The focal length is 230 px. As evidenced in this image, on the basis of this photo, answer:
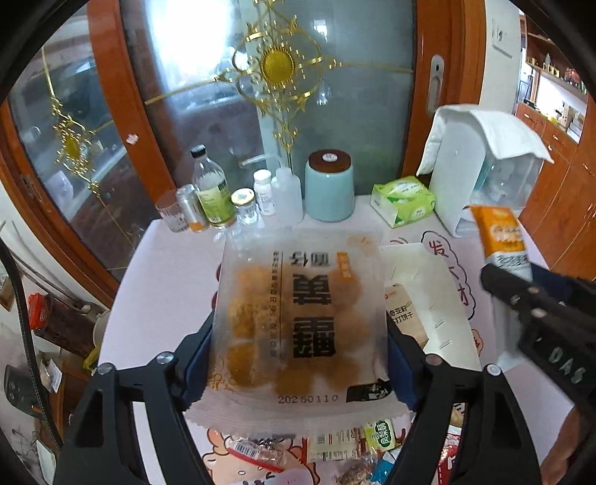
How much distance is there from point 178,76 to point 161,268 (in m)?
0.436

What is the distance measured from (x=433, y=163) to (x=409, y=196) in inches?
4.53

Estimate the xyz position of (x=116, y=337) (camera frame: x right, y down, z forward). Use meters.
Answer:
(-0.390, 0.184, 0.357)

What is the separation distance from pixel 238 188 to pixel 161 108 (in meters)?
0.288

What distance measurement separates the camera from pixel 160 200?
50.0 cm

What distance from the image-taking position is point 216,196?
1.503 ft

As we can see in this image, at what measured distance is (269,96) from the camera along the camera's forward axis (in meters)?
0.389

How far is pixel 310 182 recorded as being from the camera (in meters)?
0.451

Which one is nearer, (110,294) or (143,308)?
(143,308)

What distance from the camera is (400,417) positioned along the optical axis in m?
0.248

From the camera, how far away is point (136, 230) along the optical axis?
1.320 meters

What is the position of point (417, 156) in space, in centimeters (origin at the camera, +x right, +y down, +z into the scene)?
(30.9, -24.6, 49.0)

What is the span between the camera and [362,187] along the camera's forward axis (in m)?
0.599

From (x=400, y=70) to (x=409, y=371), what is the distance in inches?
21.58

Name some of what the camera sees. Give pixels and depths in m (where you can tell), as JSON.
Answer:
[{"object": "cloth", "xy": [500, 129]}, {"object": "teal canister", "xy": [329, 186], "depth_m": 0.437}, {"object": "oat stick", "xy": [503, 238]}, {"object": "box", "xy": [420, 283], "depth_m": 0.382}, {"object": "green tissue pack", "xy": [404, 199], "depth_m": 0.448}]

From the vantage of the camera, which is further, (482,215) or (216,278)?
(216,278)

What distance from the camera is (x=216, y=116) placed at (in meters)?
0.414

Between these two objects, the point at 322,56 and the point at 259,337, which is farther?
the point at 322,56
